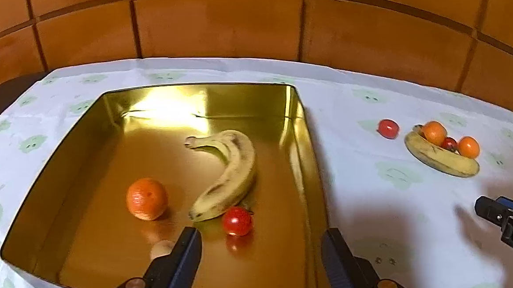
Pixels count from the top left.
Does hugging the left side of the frame give more or less clearance from the banana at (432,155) than hugging the right side?
Answer:
more
Should a centred tool travel towards or away from the left side of the frame to grab the banana?
Answer:
away from
Suppose you tipped the photo onto its side so its top edge faced right. Which of the tomato at (236,219) or the banana would sit nearer the right edge?
Answer:
the banana
